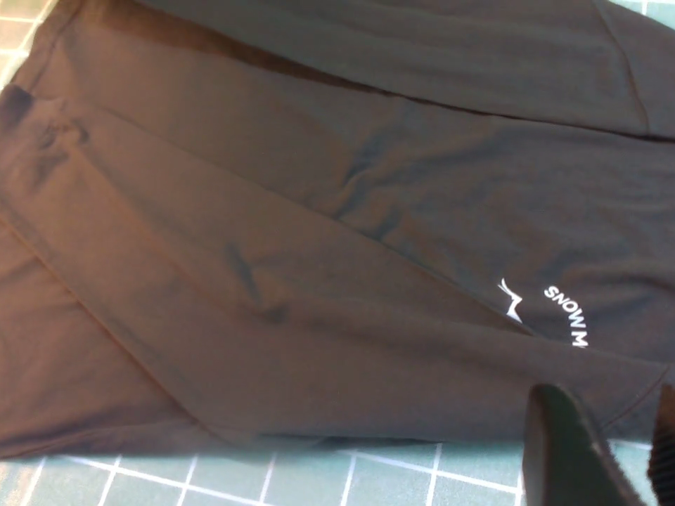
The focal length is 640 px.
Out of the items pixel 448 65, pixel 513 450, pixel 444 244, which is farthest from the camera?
pixel 448 65

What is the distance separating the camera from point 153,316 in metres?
0.457

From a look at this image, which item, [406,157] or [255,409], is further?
[406,157]

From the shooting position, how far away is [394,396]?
399 millimetres

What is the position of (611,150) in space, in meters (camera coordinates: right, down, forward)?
(0.198, -0.074, 0.452)

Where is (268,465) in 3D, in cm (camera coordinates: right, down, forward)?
(-4.2, 13.2, 39.7)

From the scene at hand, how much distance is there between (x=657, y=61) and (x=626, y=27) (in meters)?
0.042

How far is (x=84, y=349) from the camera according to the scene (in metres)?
0.456

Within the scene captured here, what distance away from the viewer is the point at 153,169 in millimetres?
518

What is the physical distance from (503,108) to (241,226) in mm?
219

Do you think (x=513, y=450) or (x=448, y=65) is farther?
(x=448, y=65)

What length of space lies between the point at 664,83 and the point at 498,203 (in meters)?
0.161

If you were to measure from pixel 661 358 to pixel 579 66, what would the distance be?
9.39 inches

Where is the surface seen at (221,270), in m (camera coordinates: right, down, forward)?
(-0.083, 0.013, 0.464)

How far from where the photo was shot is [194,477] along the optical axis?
40.3cm

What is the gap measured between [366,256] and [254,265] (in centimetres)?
8.1

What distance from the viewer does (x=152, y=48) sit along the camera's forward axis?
582 mm

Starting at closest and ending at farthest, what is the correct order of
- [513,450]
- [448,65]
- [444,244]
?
1. [513,450]
2. [444,244]
3. [448,65]

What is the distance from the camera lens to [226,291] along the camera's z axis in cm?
45.6

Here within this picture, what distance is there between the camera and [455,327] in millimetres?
413

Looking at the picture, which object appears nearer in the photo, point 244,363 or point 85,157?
point 244,363

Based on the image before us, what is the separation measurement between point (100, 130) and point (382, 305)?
0.947ft

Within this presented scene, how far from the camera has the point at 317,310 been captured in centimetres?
43.5
